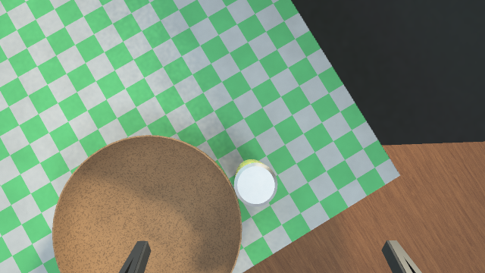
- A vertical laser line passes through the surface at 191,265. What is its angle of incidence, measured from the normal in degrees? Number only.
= 32
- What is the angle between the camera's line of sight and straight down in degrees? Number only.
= 3
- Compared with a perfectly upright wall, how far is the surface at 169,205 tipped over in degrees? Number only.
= 90
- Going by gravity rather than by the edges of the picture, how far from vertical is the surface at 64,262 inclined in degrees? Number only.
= 3
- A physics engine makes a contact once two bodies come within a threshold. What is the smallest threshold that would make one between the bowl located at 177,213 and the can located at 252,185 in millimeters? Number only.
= 4
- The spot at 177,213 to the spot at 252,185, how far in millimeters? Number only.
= 190
